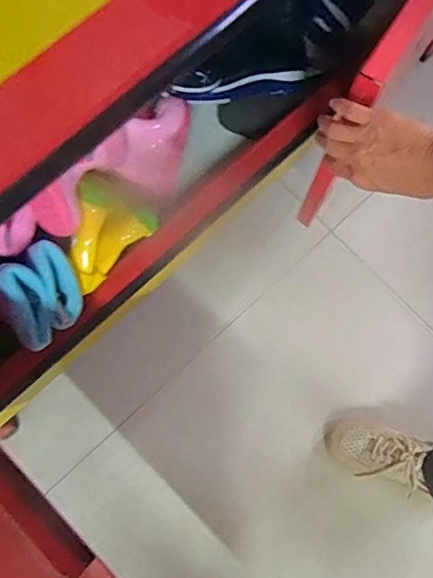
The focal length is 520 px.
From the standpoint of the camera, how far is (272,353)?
3.309ft

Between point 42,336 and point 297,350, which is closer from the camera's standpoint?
point 42,336

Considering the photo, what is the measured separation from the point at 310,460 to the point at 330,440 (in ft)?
0.240

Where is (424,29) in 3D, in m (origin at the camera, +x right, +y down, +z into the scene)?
(0.463, -0.578, 1.159)

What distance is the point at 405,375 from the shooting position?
3.285ft

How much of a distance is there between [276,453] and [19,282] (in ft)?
1.865

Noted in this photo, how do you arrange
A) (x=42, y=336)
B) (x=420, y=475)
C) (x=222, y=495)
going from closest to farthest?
(x=42, y=336), (x=420, y=475), (x=222, y=495)

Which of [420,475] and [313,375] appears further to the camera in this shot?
[313,375]

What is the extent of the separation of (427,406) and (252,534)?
405 mm

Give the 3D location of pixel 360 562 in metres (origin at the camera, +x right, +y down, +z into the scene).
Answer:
(0.262, 0.498, 0.940)

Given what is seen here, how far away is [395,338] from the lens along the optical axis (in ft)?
3.331

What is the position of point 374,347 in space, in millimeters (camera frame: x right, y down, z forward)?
(310, 115, 1017)

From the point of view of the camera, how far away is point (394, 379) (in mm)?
1000

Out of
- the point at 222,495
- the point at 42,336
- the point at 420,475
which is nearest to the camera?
the point at 42,336

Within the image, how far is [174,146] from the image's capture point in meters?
0.819

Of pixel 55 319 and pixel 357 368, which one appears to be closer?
pixel 55 319

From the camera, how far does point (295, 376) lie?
100.5 cm

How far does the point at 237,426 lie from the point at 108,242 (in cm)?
44.0

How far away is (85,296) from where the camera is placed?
2.530ft

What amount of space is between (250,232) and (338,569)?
64.9cm

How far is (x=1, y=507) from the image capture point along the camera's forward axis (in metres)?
0.668

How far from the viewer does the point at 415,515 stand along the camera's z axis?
37.13 inches

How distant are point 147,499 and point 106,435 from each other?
13.6cm
